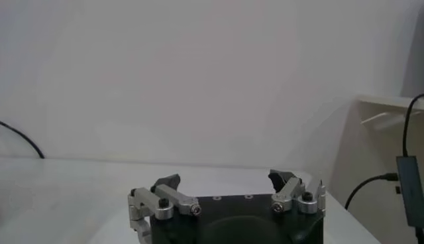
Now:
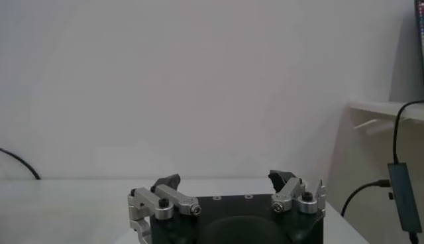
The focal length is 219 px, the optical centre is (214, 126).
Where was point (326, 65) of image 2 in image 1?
[337, 56]
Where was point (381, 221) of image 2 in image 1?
[385, 219]
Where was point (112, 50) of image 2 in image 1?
[120, 31]
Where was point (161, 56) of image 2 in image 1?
[168, 39]
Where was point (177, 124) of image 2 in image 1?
[182, 109]
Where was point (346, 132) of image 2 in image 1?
[353, 127]
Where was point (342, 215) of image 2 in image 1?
[346, 208]
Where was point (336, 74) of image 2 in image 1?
[346, 66]
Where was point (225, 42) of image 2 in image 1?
[234, 27]
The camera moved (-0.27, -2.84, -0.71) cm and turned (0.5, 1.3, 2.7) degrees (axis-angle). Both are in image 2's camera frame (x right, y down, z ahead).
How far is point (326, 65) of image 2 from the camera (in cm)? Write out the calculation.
In image 1: (337, 56)
Lens distortion: small
Without the rotation = (337, 56) rotated by (-0.5, -1.3, -2.7) degrees = (327, 53)
Shift in y = 53 - 65 = -12 px
Pixels from centre = 53 - 126 = -73 px
Depth = (focal length × move down - pixels from centre × move ahead) / shift = (219 × (-2.84) - (-73) × (-0.71)) / (-12) = (-621.96 - 51.83) / (-12) = -673.79 / (-12) = 56.1 cm
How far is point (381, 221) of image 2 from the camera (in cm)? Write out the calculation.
In image 1: (385, 219)
Lens distortion: small
Without the rotation = (385, 219) rotated by (-0.5, -1.3, -2.7) degrees = (382, 212)
Shift in y = 212 - 221 = -9 px, too small to triangulate
Depth ≈ 58.6 cm
